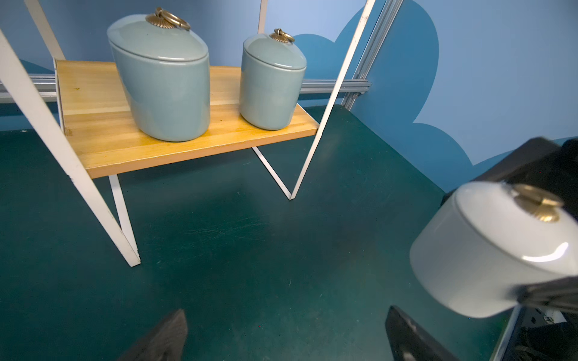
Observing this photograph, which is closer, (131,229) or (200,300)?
(200,300)

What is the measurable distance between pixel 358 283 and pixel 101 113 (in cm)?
40.4

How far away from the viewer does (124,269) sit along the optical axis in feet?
0.867

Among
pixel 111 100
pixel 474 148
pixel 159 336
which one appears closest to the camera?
pixel 159 336

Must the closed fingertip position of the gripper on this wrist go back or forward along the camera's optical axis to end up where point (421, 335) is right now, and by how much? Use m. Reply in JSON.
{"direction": "back", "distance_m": 0.026}

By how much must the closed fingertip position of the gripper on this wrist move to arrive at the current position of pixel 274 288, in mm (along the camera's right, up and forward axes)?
(-16, -77, 205)

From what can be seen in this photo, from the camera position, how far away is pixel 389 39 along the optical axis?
66.9 centimetres

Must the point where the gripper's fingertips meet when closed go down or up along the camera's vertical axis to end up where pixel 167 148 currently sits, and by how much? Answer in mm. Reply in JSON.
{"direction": "up", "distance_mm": 96}

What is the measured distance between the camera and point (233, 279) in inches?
11.53

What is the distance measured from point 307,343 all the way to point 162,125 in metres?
0.296

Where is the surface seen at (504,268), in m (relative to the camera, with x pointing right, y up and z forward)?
(0.127, -0.039, 0.117)

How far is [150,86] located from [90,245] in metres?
0.233

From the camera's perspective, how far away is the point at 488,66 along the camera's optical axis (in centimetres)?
51.1

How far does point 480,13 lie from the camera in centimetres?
50.0

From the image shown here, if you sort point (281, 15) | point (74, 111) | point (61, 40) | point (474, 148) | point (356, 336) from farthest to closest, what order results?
point (474, 148) → point (281, 15) → point (61, 40) → point (356, 336) → point (74, 111)

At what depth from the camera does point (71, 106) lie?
0.206 m

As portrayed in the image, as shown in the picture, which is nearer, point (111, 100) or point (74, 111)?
point (74, 111)

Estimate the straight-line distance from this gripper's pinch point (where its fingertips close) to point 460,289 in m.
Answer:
0.126

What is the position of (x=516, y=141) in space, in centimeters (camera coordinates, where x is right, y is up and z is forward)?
(57.8, 13.0, 50.6)

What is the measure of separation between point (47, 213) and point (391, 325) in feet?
1.384

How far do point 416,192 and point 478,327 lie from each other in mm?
292

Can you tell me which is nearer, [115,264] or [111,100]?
[111,100]

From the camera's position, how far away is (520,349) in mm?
340

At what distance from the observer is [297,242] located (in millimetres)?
357

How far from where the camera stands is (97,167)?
171 millimetres

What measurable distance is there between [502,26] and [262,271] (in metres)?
0.748

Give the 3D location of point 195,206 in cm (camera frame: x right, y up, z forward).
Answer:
(-15.3, -1.6, 34.4)
